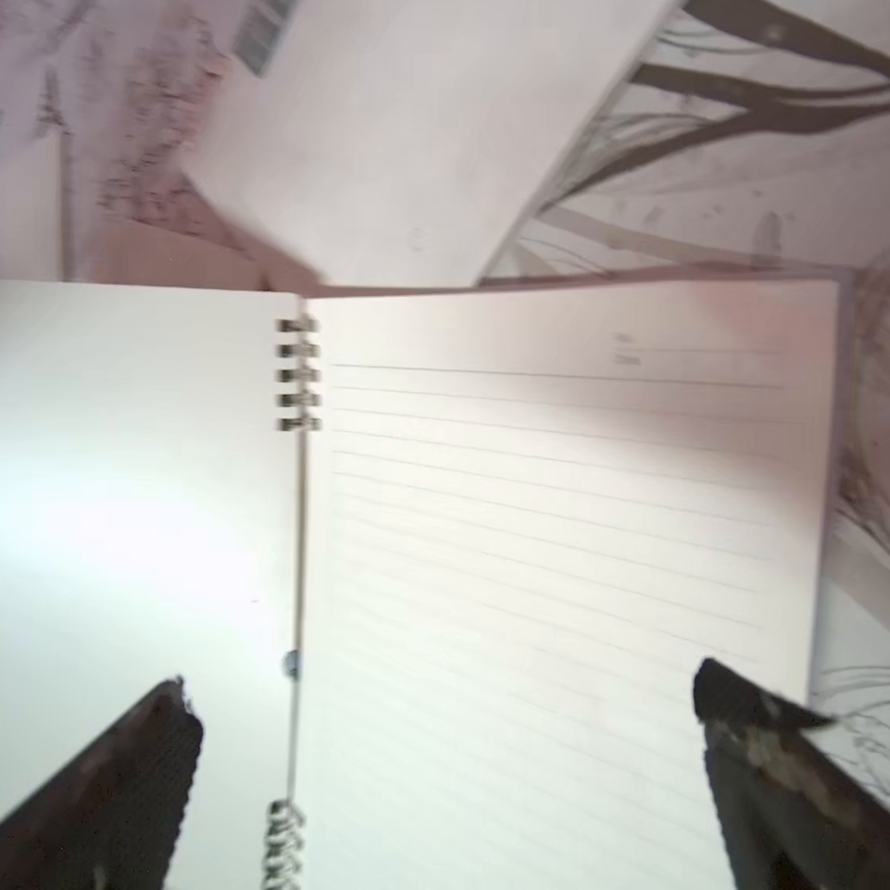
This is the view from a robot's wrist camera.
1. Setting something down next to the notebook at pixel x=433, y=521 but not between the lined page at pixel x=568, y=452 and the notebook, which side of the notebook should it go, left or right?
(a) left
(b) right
a
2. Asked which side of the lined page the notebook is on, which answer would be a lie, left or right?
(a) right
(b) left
a
